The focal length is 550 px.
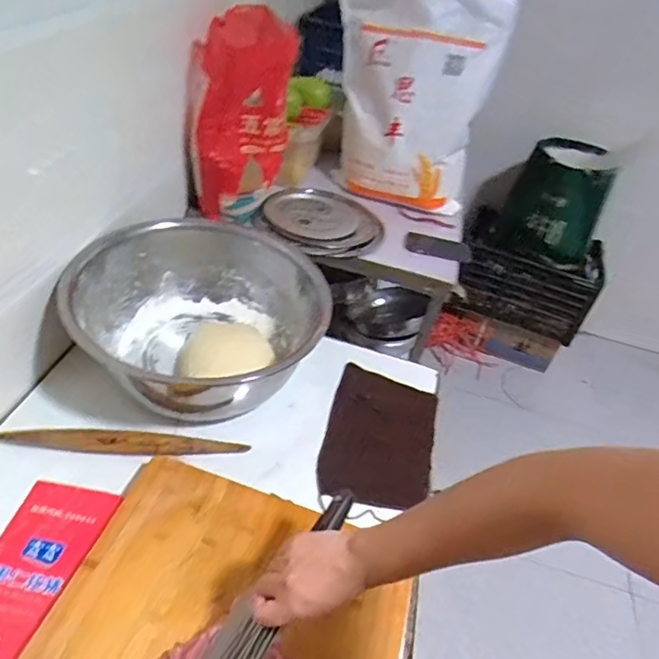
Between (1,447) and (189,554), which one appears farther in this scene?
(1,447)

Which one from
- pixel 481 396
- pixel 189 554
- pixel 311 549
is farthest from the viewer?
pixel 481 396

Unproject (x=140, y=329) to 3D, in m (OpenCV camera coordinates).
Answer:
(-0.352, -0.001, 1.018)

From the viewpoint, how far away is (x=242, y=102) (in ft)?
3.550

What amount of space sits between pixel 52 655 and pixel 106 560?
10.3 cm

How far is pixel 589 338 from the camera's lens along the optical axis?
7.404 ft

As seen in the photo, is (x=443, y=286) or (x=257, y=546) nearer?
(x=257, y=546)

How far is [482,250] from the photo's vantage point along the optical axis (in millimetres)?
1985

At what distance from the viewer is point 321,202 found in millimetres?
1376

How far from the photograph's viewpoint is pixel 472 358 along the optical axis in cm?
217.7

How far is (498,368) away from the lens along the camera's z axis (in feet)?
7.021

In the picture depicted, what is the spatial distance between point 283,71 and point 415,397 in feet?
2.251

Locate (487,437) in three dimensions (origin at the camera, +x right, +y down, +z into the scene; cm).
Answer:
(59.4, 40.5, 205.8)

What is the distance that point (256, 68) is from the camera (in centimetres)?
106.4

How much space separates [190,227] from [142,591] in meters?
0.602

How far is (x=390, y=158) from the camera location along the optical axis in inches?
53.14

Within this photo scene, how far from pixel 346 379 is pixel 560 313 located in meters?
1.412

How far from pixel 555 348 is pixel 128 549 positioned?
1.868 metres

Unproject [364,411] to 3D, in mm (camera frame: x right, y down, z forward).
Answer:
(60, 142, 950)

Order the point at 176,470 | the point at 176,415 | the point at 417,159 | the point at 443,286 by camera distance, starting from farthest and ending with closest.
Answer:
the point at 417,159
the point at 443,286
the point at 176,415
the point at 176,470

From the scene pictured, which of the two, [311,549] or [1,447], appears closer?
[311,549]

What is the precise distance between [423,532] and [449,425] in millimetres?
1634

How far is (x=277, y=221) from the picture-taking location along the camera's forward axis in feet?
4.027
